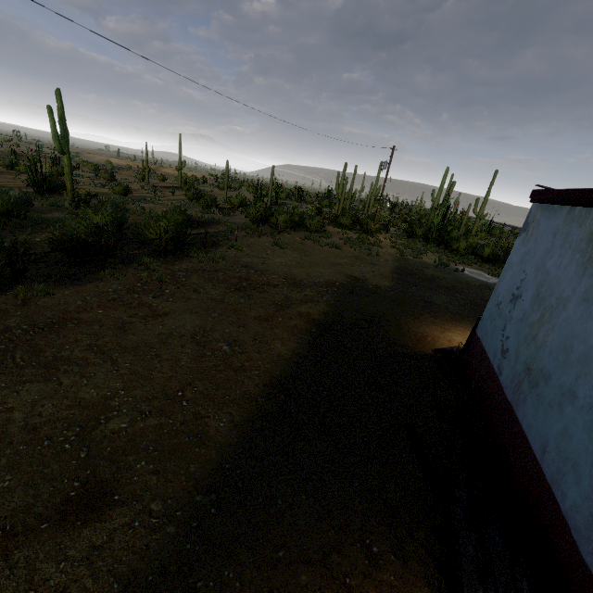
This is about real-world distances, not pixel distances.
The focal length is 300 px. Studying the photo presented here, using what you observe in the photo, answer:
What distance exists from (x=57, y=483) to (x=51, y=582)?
1071 mm

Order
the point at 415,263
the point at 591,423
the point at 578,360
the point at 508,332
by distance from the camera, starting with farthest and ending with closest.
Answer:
the point at 415,263
the point at 508,332
the point at 578,360
the point at 591,423

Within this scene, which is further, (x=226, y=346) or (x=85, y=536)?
(x=226, y=346)

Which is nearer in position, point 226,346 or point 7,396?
point 7,396

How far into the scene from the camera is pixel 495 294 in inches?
276

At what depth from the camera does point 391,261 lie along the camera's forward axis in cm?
1978

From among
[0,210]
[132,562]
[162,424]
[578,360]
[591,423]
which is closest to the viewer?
[132,562]

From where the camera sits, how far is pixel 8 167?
4388cm

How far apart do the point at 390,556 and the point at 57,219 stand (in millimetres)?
21362

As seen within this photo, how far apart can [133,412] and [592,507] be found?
5724 millimetres

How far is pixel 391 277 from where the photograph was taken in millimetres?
15383

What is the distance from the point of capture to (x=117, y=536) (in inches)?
122

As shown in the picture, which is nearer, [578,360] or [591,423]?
[591,423]

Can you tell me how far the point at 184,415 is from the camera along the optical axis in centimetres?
473

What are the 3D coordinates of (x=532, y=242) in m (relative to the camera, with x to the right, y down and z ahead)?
(4.68, -1.08, 5.89)

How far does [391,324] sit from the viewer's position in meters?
9.18

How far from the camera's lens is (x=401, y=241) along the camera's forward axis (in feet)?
98.2

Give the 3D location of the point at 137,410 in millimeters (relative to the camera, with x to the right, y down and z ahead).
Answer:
(-2510, 1793, 4684)

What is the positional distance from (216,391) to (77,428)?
6.65ft

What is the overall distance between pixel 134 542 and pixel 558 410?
520cm

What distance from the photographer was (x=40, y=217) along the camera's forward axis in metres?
16.2

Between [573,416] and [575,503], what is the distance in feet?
3.02

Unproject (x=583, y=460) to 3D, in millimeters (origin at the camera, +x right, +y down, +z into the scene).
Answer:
(3098, 1777, 3203)
